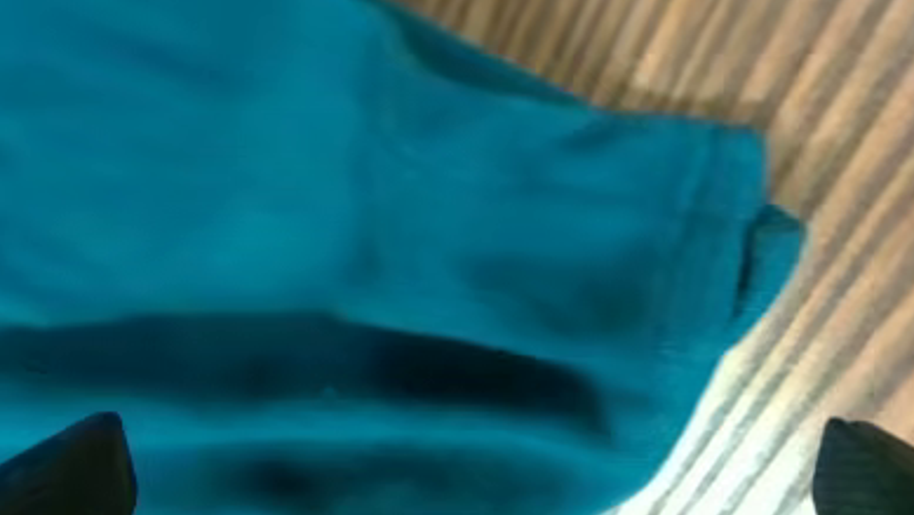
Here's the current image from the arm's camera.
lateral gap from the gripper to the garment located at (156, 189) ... Left 3.1 in
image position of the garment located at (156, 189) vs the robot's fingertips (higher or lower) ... Higher
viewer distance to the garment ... 6.9 in
